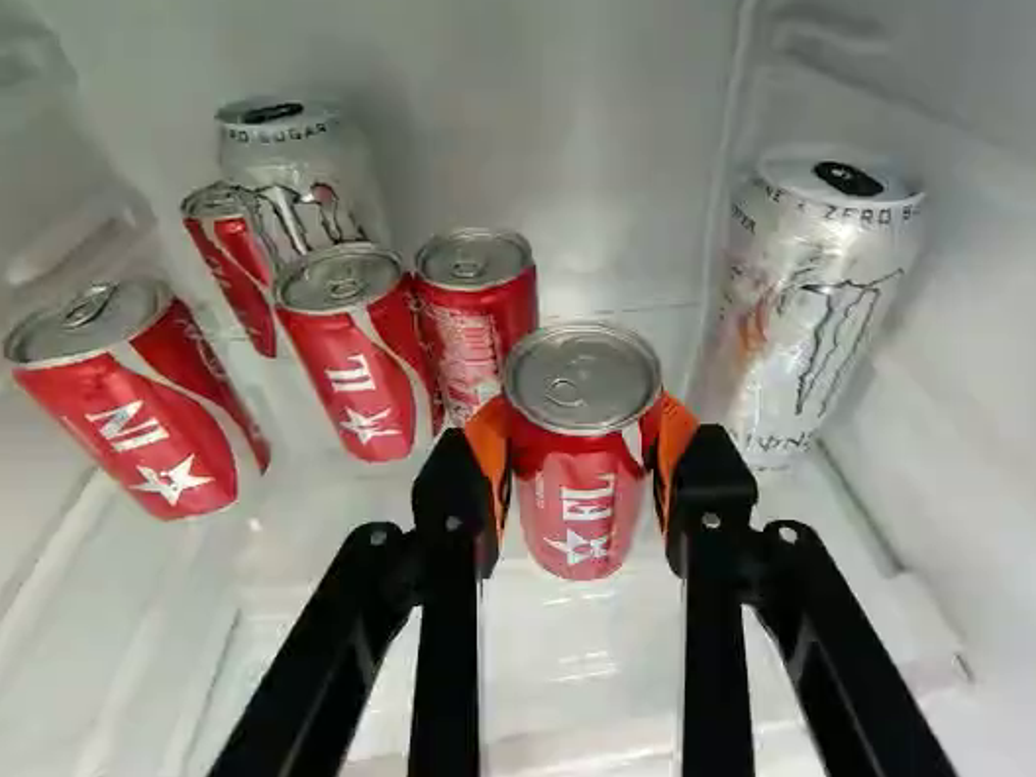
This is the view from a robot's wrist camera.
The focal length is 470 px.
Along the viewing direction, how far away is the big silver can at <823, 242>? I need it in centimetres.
15.2

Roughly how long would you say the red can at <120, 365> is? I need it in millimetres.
99

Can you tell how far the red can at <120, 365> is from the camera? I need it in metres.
0.172

